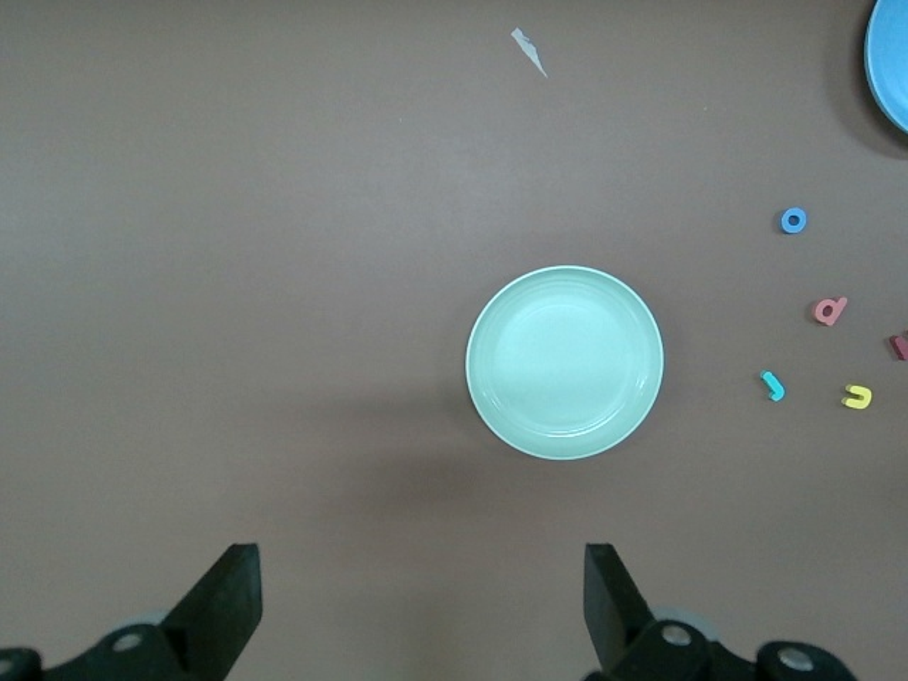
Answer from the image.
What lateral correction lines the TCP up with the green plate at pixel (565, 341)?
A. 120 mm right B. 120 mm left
A.
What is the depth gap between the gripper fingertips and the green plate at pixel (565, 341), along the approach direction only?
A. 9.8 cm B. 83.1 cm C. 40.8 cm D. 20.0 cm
C.
